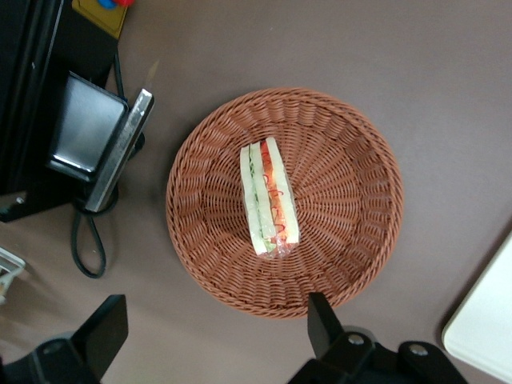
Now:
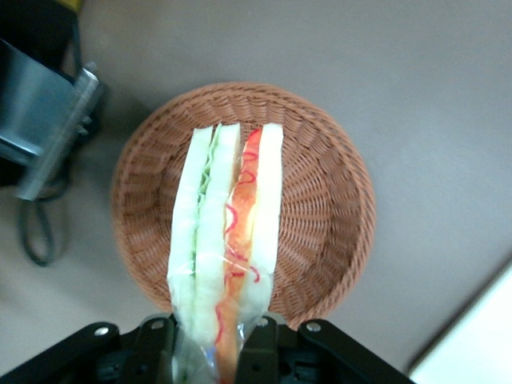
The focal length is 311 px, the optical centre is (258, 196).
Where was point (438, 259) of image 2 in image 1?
[456, 226]
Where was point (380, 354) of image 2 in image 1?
[415, 319]
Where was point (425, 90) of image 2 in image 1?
[429, 80]
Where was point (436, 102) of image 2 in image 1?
[439, 89]
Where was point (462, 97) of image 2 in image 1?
[461, 83]
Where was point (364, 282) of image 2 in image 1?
[394, 255]
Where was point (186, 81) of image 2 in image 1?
[220, 92]
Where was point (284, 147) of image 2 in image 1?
[314, 141]
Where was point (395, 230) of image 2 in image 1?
[416, 204]
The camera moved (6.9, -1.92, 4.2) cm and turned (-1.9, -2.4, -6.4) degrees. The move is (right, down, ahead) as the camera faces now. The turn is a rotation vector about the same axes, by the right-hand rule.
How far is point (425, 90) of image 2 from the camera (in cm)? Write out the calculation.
In image 1: (429, 80)
Lens distortion: small
Corrected for the turn = (429, 80) rotated by (1.9, 2.4, 6.4) degrees = (462, 86)
Shift in x = 462 - 425 = 37 px
Pixels from centre = 462 - 258 = 204 px
Depth = (focal length * move right - pixels from centre * move ahead) / shift = (311 * 6.9 - 204 * 4.2) / 37 = (2145.9 - 856.8) / 37 = 1289.1 / 37 = 34.8 cm
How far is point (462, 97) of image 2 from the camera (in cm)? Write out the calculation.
In image 1: (461, 83)
Lens distortion: small
Corrected for the turn = (461, 83) rotated by (1.9, 2.4, 6.4) degrees = (495, 93)
Shift in x = 495 - 462 = 33 px
Pixels from centre = 495 - 258 = 237 px
Depth = (focal length * move right - pixels from centre * move ahead) / shift = (311 * 6.9 - 237 * 4.2) / 33 = (2145.9 - 995.4) / 33 = 1150.5 / 33 = 34.9 cm
